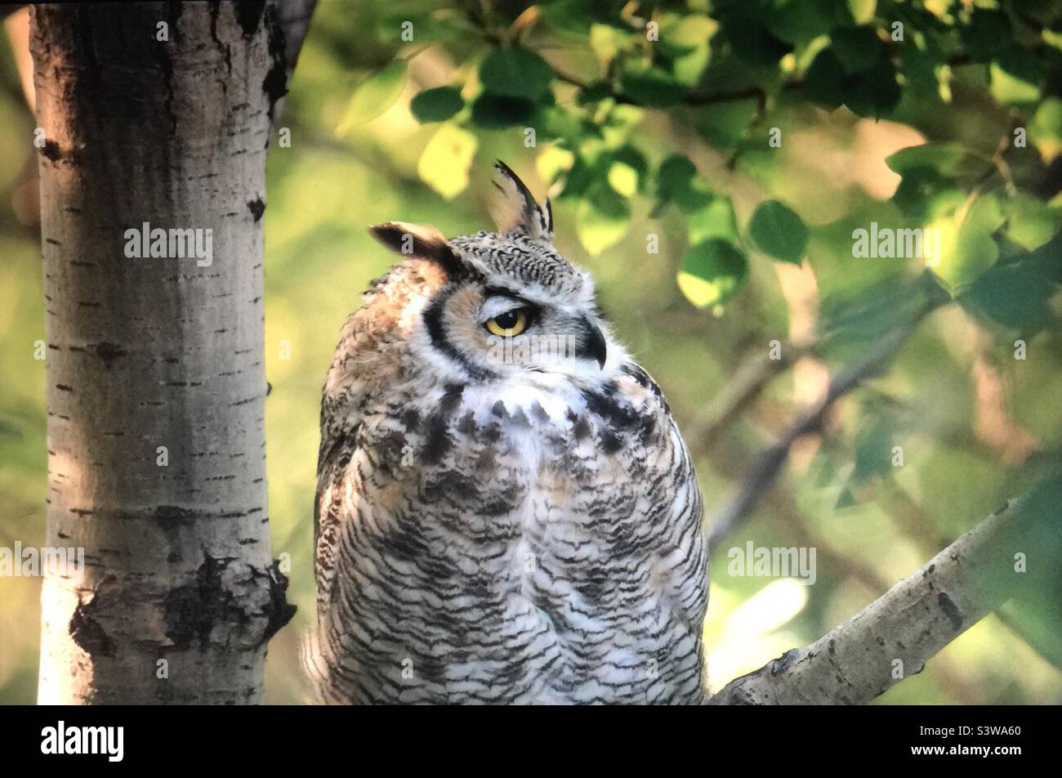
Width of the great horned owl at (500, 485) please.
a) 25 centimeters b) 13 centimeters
a)
